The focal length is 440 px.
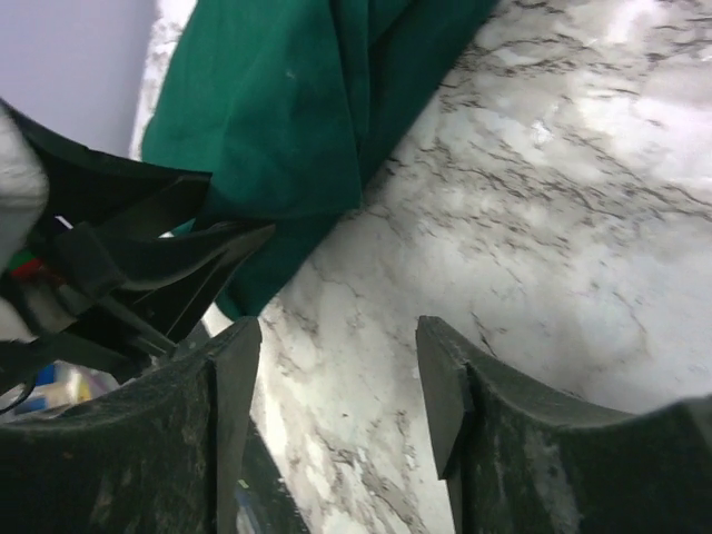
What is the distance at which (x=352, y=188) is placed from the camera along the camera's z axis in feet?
0.669

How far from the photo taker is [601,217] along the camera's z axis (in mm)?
156

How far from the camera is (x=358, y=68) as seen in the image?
6.52 inches

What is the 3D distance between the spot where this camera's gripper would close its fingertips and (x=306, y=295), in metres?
0.148

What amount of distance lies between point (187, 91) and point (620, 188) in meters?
0.265

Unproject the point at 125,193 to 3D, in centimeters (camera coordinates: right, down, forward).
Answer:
(-9.4, -3.1, 17.6)

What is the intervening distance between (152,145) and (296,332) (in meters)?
0.183

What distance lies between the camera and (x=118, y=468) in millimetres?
59

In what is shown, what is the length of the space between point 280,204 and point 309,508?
20.6 centimetres

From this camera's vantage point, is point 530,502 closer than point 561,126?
Yes

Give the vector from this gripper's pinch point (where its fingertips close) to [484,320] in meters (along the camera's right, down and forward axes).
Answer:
(0.062, 0.004, 0.042)

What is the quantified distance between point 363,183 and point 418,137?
0.134 ft

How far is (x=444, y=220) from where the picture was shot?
8.23 inches

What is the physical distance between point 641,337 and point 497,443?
0.342 ft

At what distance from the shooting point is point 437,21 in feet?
0.550

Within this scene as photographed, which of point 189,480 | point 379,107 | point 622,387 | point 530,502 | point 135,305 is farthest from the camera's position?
point 379,107

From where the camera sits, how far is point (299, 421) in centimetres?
29.9

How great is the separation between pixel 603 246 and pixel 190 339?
1.262ft

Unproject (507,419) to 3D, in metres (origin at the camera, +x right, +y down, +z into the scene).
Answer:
(0.023, 0.023, 0.067)

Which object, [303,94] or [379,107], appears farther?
[379,107]

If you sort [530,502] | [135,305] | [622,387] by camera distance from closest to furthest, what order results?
[530,502] → [622,387] → [135,305]

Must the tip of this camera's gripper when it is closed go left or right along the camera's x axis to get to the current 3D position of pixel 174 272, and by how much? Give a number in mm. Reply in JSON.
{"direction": "left", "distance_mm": 61}

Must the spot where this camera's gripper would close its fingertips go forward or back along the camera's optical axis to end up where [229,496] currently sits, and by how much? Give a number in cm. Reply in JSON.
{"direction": "back", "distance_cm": 3.8}

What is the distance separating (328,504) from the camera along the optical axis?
0.892 ft

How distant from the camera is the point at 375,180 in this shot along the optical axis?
246mm

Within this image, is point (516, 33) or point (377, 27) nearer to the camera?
point (377, 27)

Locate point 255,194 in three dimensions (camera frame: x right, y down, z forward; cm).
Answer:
(-4.8, -3.5, 20.3)
